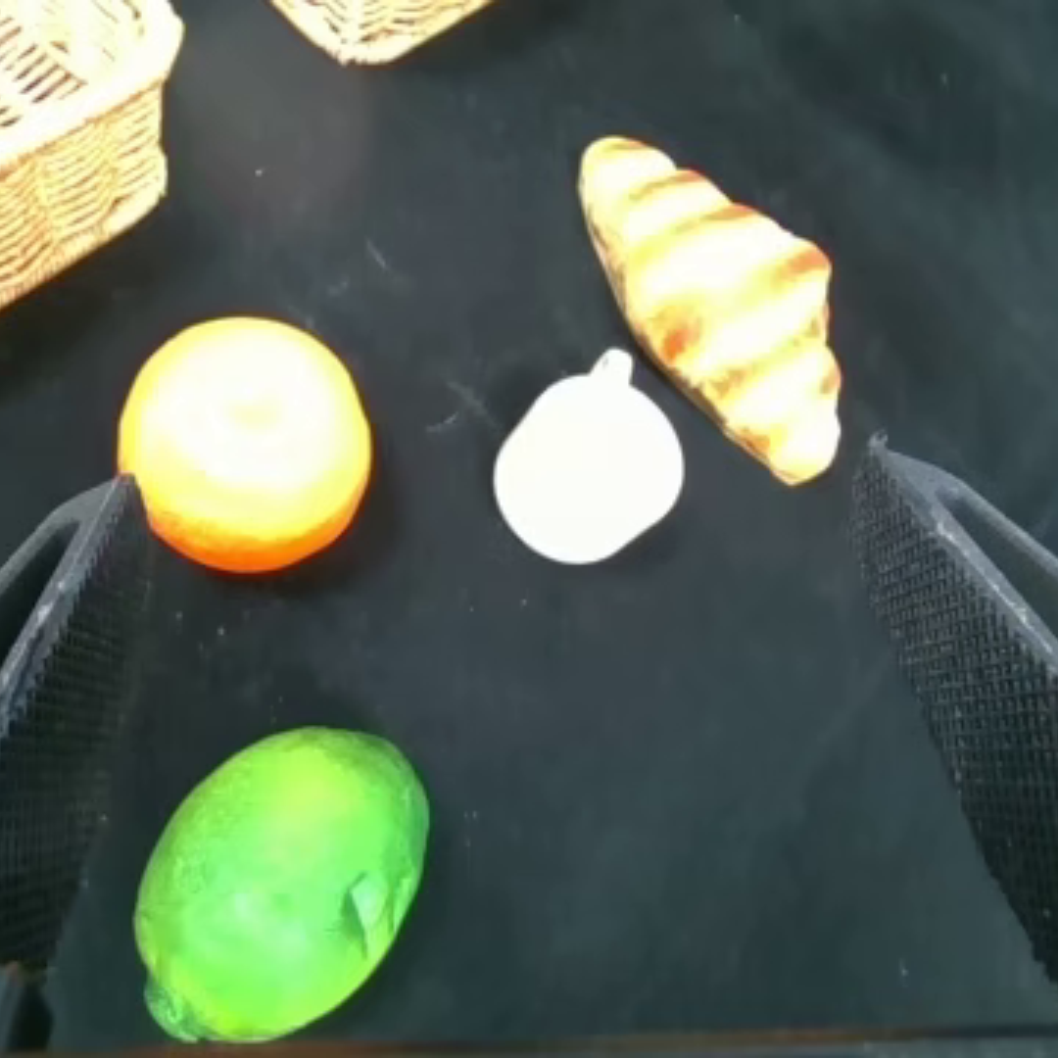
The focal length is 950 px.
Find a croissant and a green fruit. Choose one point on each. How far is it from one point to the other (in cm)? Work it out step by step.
Croissant: at (712, 301), depth ≈ 34.2 cm
Green fruit: at (286, 883), depth ≈ 21.5 cm
Difference in the image plane ≈ 21.1 cm
Depth difference = 34.2 − 21.5 = 12.7 cm
Straight-line distance = √(difference in the image plane² + depth difference²) = √(21.1² + 12.7²) = 24.6 cm
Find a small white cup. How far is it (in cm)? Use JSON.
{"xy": [589, 465], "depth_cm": 30.2}
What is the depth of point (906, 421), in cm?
40.1
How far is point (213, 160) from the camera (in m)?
0.354
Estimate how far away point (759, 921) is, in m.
0.299
